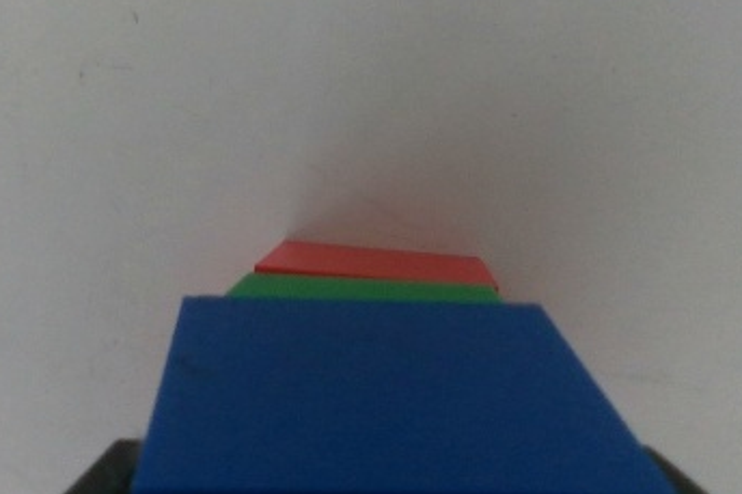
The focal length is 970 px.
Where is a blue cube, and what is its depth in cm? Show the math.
Pixel: (400, 490)
Edges: (139, 471), (658, 471)
Apparent span = 658 - 139 = 519 px
Actual span ≈ 5.3 cm
Distance from the camera = focal length * actual span / apparent span = 970 * 5.3 / 519 = 9.9 cm
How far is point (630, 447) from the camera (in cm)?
10.5
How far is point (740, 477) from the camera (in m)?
0.242
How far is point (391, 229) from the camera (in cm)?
24.1
